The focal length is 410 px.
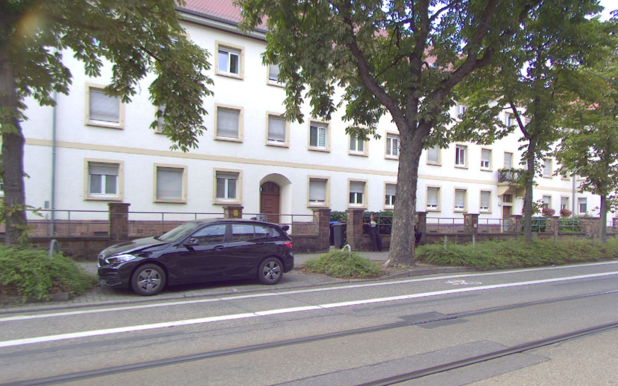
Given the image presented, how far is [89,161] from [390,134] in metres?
16.9

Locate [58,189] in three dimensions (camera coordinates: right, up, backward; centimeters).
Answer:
(-1008, 14, -1639)

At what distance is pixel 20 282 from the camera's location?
23.0ft

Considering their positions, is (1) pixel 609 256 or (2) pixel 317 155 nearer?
(1) pixel 609 256

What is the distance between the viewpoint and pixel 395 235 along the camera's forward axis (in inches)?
477

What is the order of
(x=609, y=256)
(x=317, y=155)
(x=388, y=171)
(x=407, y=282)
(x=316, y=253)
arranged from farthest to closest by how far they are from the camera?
(x=388, y=171) > (x=317, y=155) > (x=609, y=256) > (x=316, y=253) > (x=407, y=282)

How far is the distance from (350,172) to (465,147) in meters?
10.4

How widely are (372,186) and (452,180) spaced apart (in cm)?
718

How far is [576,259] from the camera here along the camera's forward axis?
51.6 ft

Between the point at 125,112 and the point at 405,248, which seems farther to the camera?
the point at 125,112

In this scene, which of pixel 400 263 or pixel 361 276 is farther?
pixel 400 263

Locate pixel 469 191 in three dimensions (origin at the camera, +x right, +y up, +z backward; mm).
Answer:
(11485, 46, -29542)

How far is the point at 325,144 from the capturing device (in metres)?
23.3

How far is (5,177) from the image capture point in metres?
7.52

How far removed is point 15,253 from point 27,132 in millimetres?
10761

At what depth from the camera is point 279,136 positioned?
71.7 ft

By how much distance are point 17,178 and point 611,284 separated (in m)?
12.9

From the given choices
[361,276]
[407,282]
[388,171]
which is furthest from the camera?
[388,171]

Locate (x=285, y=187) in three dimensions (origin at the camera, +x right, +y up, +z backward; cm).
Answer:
(-125, 29, -2200)

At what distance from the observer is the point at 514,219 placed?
2220 centimetres

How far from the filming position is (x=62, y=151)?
1651 cm

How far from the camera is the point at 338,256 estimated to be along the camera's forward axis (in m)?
11.2

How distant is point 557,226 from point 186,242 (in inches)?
963
